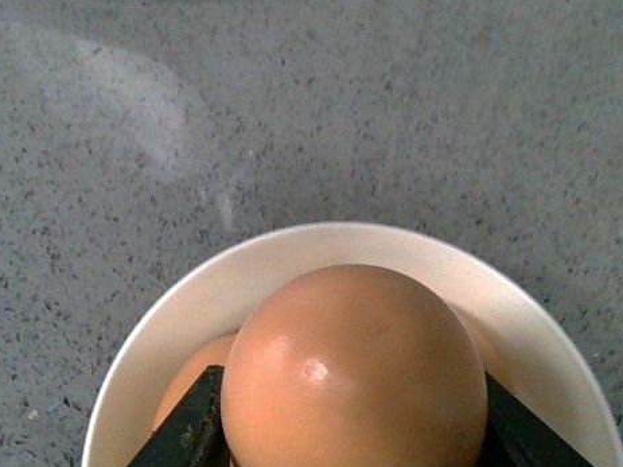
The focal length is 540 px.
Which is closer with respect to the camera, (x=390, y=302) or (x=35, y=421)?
(x=390, y=302)

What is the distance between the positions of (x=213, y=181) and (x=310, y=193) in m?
0.04

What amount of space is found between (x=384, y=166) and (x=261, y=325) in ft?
0.49

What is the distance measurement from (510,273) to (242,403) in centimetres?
14.0

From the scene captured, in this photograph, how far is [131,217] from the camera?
0.688 feet

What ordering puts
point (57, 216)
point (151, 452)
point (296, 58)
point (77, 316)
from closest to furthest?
1. point (151, 452)
2. point (77, 316)
3. point (57, 216)
4. point (296, 58)

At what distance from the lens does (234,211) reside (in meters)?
0.21

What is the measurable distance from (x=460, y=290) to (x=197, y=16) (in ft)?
0.70

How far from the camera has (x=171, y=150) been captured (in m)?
0.23

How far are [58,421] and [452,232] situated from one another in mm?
151

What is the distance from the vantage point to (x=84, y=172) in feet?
0.73

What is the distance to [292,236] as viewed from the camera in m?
0.14

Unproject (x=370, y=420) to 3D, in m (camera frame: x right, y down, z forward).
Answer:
(0.008, 0.025, 0.069)

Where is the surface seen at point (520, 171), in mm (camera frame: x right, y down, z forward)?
(82, -24, 216)

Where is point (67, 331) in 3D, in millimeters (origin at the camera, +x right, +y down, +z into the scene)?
(-86, 35, 183)

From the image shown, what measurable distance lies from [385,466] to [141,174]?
7.13 inches

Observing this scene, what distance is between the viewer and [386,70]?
0.825ft

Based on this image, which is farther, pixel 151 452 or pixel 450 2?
pixel 450 2

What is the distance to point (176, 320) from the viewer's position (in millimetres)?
137

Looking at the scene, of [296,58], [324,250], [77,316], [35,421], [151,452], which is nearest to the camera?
[151,452]

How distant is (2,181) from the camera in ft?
0.73

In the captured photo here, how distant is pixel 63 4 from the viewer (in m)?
0.29

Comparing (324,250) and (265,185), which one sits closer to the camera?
(324,250)
